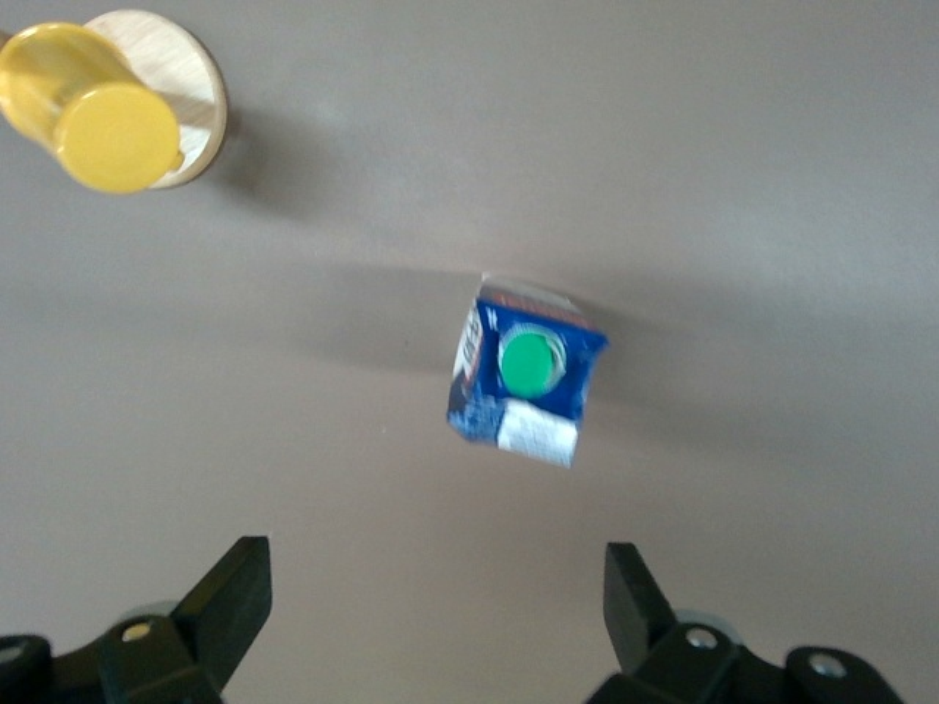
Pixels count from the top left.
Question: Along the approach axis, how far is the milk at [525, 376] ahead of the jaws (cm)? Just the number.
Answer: 12.2

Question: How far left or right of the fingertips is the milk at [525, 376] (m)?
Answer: right 0.036

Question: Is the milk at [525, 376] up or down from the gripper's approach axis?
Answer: up

